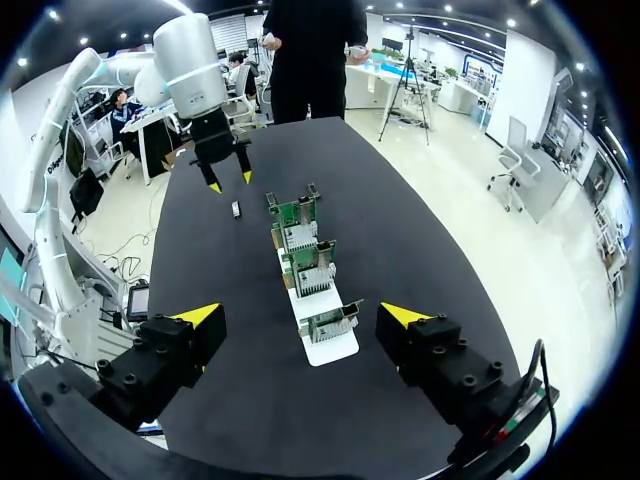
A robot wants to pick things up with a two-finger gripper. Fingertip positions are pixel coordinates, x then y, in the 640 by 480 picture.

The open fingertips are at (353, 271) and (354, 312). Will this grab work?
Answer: No

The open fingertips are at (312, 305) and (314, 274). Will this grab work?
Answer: No

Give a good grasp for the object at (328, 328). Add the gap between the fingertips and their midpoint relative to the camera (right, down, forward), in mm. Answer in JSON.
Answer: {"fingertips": [[339, 295], [340, 339]], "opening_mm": 49, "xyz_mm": [33, 86, 207]}

